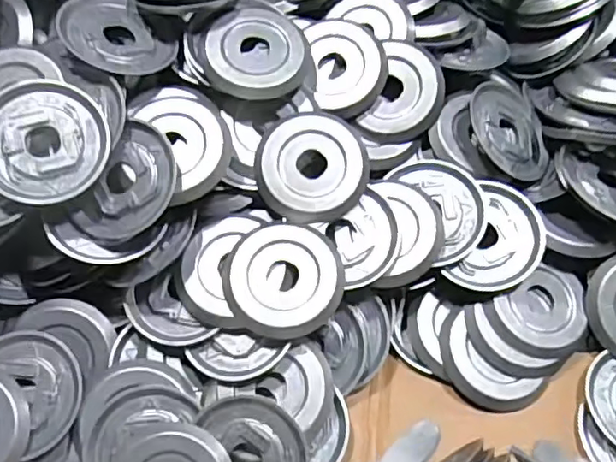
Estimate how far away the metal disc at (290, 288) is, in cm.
42.0
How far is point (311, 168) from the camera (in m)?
0.439
